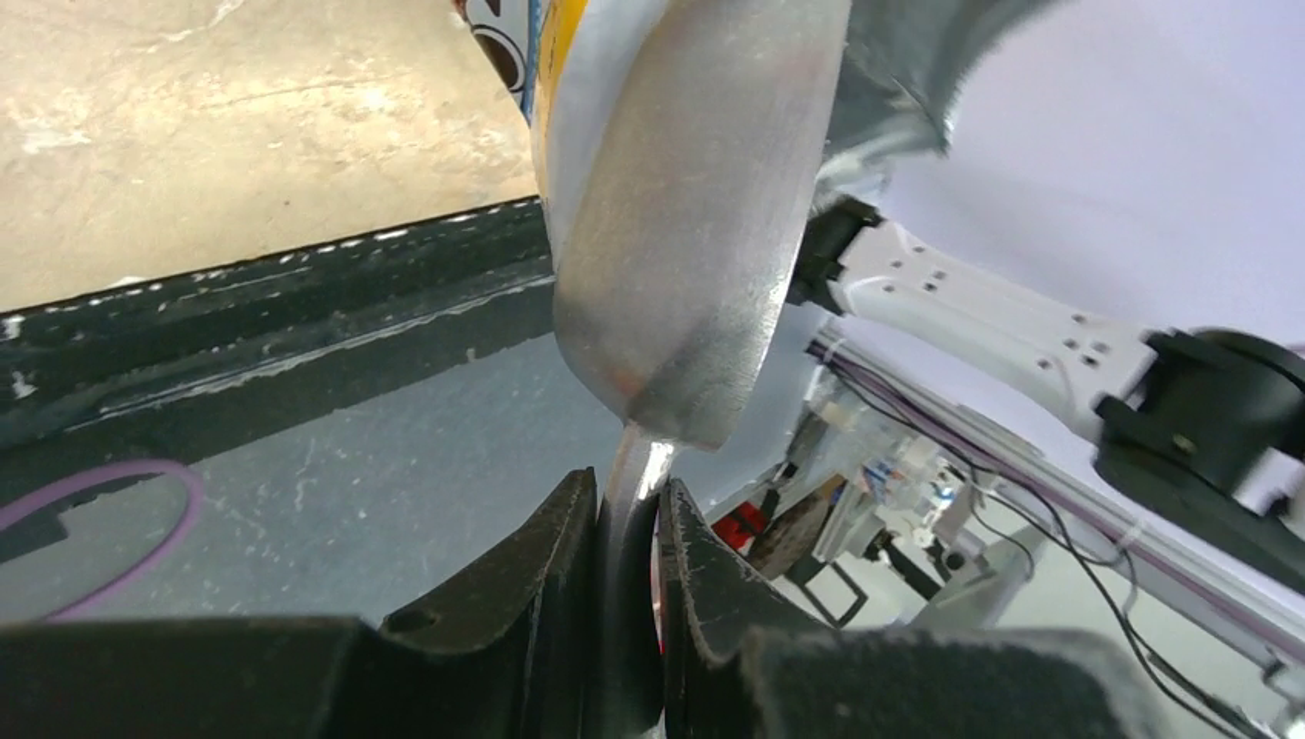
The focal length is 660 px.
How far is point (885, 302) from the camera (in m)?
0.465
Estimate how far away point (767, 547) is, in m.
1.979
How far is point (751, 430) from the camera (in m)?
0.925
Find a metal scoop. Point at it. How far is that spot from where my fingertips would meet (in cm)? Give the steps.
Where the fingertips would meet: pixel (626, 484), depth ≈ 14.8 cm
Metal scoop: pixel (691, 216), depth ≈ 11.0 cm
Ahead = object depth − fingertip depth = 11.0 − 14.8 = -3.8 cm
Right of the fingertips ≈ 1.3 cm
Down from the fingertips ≈ -5.1 cm
Distance = √(ahead² + right² + down²) = √((-3.8)² + 1.3² + (-5.1)²) = 6.5 cm
